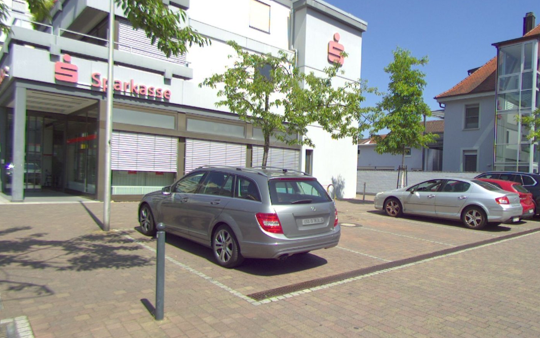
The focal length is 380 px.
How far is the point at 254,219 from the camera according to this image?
17.3 ft

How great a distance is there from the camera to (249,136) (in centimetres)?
1675

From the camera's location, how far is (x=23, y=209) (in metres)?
10.4

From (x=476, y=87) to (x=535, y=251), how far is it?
21140 millimetres

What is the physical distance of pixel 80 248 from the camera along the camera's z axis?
6.50 m

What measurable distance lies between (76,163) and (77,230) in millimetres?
17894

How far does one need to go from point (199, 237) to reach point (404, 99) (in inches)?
490

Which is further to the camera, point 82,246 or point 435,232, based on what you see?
point 435,232

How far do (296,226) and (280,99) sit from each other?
17.5 ft

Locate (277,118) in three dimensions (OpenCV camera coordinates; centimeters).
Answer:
(21, -127, 1003)

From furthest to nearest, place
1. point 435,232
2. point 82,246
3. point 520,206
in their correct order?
point 520,206, point 435,232, point 82,246

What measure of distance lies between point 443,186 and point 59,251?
405 inches

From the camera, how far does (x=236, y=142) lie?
16179 mm

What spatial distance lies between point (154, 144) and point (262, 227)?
9843 mm

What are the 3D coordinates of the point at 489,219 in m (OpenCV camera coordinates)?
(6.53, 1.45, 10.89)

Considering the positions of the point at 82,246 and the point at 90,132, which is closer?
the point at 82,246

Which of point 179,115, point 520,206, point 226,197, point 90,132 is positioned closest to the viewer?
point 226,197

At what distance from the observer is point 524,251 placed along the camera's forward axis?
7.42m

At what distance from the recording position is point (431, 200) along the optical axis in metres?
11.7

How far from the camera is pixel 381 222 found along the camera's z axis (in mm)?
10818

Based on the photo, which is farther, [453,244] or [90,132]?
[90,132]

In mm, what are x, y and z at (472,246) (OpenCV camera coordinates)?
(4350, 1587, 7859)

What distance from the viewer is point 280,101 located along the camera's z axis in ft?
32.1
